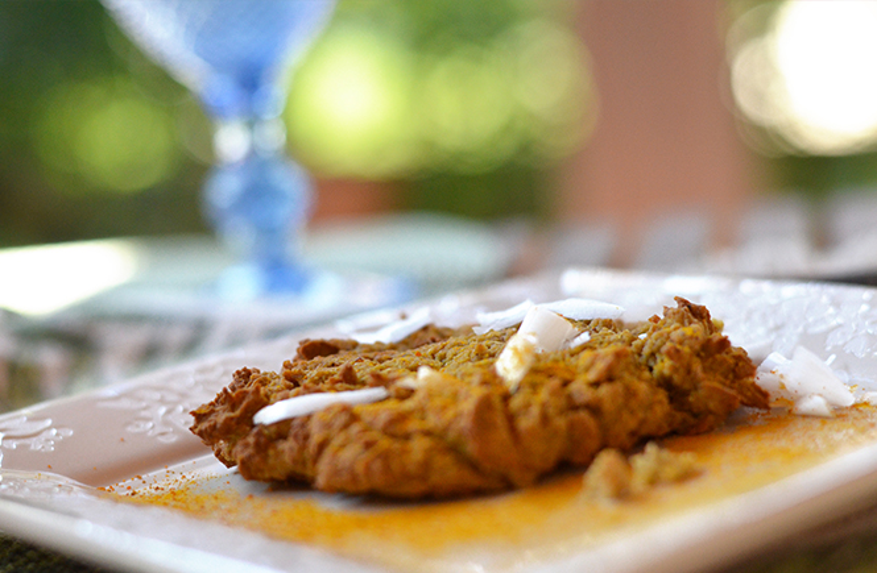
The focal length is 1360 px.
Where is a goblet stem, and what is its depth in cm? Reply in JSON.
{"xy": [259, 210], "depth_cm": 49.1}
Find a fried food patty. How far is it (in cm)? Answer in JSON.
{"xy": [480, 405], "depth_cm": 22.9}
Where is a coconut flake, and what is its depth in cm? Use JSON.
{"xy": [317, 403], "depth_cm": 24.5}
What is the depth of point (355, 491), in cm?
23.4
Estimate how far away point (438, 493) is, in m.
0.228
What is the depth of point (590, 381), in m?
0.240
